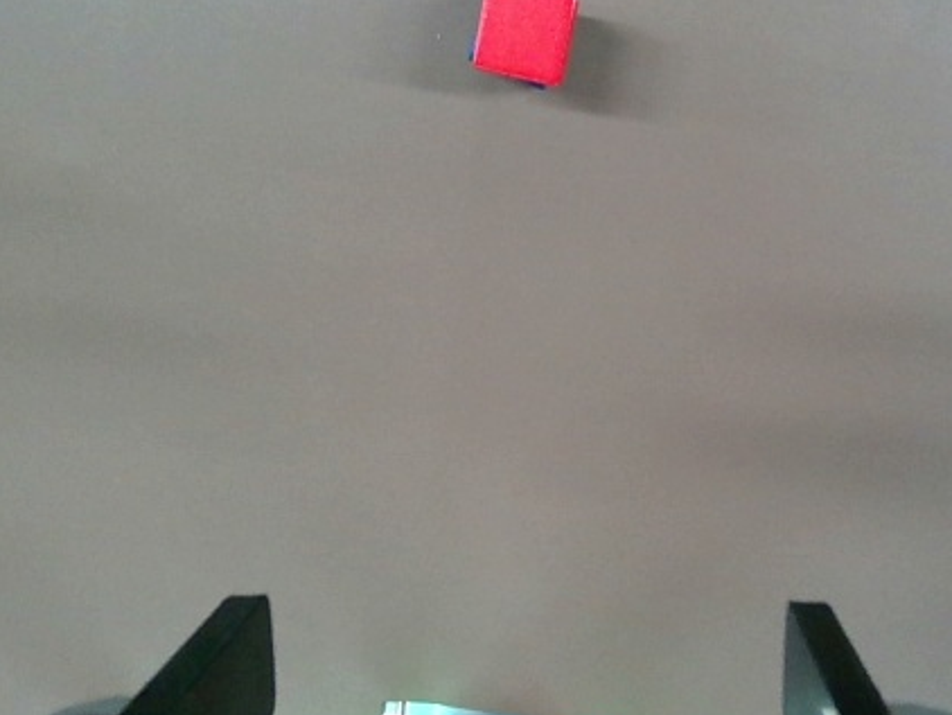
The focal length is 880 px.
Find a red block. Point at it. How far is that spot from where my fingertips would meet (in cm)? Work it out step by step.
Where the fingertips would meet: at (539, 623), depth: about 16.4 cm
Red block: at (526, 30), depth: about 47.2 cm
Ahead = object depth - fingertip depth = 47.2 - 16.4 = 30.8 cm
Right of the fingertips: about -2.7 cm
Down from the fingertips: about -20.9 cm
Straight-line distance = sqrt(ahead^2 + right^2 + down^2) = sqrt(30.8^2 + (-2.7)^2 + (-20.9)^2) = 37.3 cm
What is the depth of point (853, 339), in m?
0.612
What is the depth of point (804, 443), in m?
0.634
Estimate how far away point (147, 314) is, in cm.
61.2
